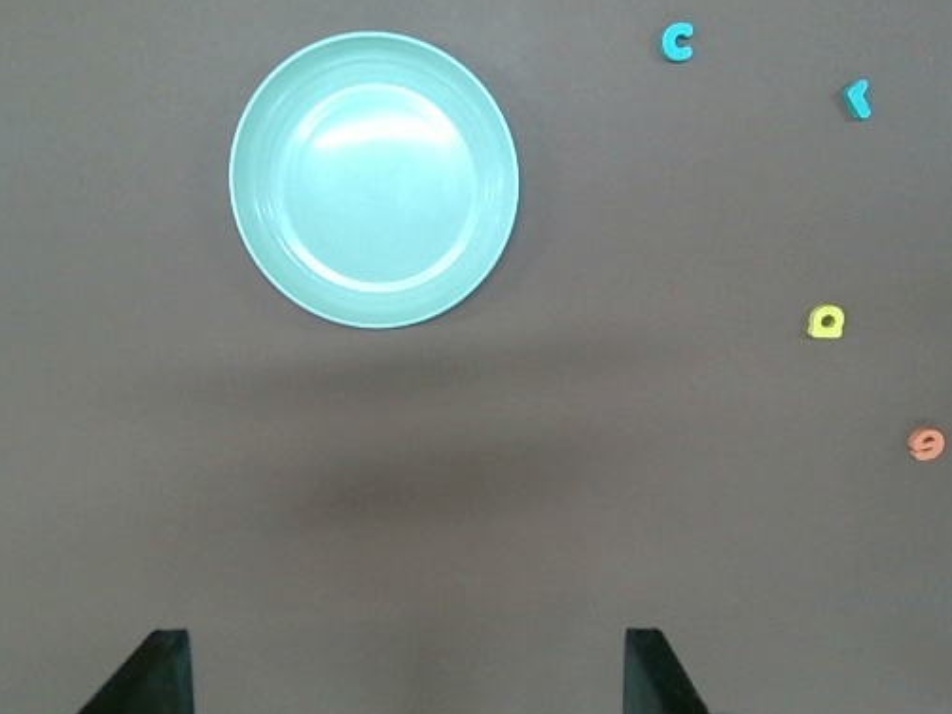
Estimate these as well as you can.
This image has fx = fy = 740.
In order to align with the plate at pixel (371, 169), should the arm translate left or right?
left
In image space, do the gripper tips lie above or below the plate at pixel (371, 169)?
below
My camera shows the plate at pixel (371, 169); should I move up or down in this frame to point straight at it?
up
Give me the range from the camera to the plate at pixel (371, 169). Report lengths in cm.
51.5
